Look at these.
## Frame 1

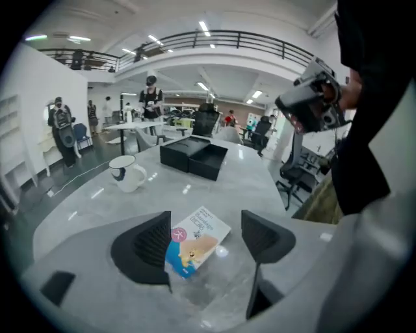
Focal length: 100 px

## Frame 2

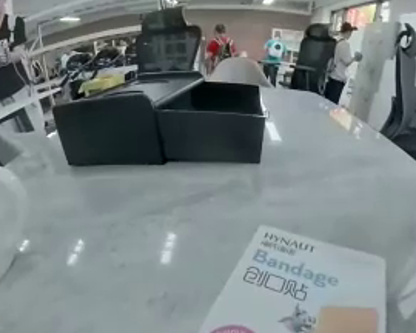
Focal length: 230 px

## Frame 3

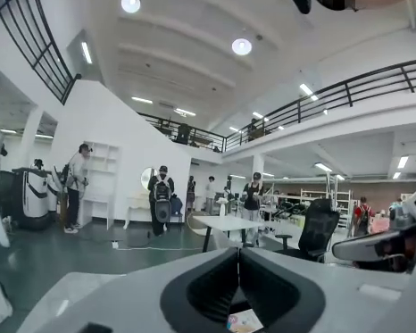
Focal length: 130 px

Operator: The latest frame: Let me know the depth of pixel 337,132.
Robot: 1836 mm.
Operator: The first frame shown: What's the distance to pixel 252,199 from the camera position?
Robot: 303 mm.
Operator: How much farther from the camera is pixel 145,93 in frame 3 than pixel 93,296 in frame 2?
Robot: 6959 mm.
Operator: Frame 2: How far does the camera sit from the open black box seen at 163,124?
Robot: 277 mm.
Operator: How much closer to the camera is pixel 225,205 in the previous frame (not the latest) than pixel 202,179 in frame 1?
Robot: 151 mm.
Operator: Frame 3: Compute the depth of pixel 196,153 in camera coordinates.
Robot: 5710 mm.
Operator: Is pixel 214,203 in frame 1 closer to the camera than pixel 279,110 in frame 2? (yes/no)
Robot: Yes.
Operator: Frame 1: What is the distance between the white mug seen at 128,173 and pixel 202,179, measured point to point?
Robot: 243 mm.
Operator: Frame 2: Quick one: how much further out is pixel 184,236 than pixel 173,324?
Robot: 66 mm.
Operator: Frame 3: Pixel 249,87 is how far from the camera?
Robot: 5379 mm.
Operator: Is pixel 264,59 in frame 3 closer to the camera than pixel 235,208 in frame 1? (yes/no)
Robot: No.
